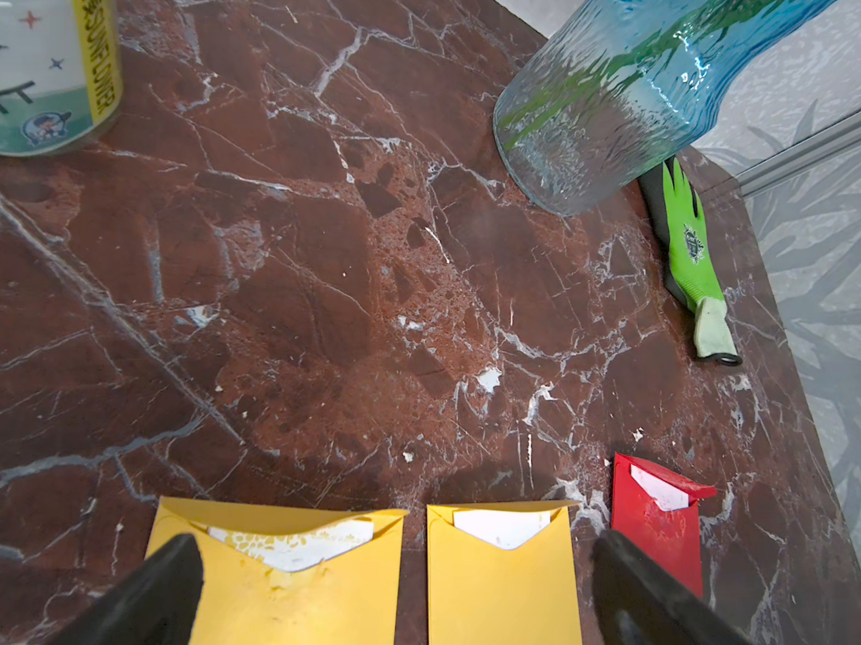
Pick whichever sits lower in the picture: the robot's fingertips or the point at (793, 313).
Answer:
The robot's fingertips are lower in the picture.
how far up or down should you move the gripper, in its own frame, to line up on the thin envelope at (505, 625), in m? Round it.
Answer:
You'd move 0.14 m down.
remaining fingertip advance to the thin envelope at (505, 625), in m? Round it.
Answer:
Something like 0.06 m.
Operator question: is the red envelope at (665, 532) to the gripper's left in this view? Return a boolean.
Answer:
false
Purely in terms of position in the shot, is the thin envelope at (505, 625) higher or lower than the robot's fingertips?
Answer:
In the shot, the thin envelope at (505, 625) appears lower than the robot's fingertips.
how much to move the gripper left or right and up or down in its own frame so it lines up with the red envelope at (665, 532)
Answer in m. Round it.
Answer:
Move the gripper 0.20 m to the right and 0.17 m down.
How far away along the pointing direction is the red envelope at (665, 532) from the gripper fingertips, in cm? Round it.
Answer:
The red envelope at (665, 532): 14 cm.
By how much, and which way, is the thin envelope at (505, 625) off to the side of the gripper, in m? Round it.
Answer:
0.06 m to the right, more or less.
